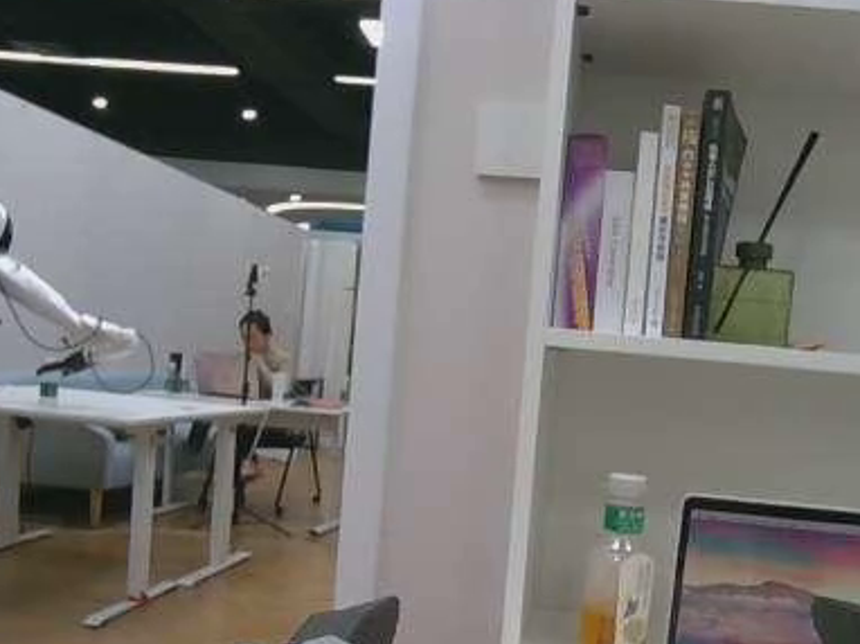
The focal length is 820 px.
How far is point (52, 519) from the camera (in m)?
3.856
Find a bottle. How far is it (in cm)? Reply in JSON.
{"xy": [620, 568], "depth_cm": 76.5}
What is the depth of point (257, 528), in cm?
417.2
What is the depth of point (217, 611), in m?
2.910
